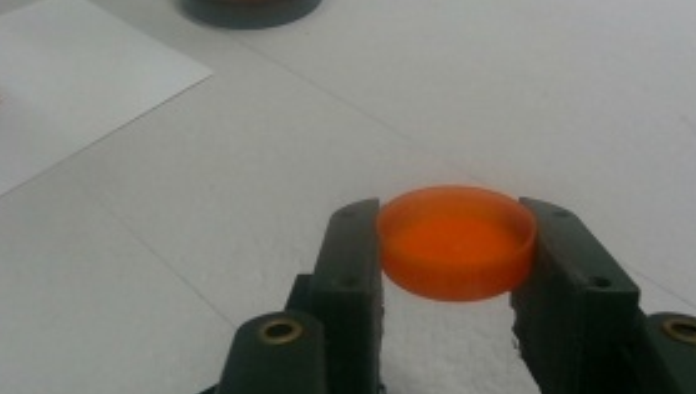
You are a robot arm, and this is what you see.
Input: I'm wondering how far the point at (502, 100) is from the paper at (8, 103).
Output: Around 18.9 centimetres, point to point.
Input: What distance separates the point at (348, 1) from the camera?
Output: It's about 27.0 centimetres away.
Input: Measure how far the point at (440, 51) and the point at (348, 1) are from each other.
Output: 6.0 centimetres
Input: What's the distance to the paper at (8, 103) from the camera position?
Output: Roughly 21.7 centimetres.
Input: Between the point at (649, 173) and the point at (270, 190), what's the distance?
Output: Around 13.4 centimetres.
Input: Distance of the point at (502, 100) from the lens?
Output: 21.5 centimetres from the camera.
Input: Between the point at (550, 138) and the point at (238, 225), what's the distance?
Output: Just about 11.7 centimetres.
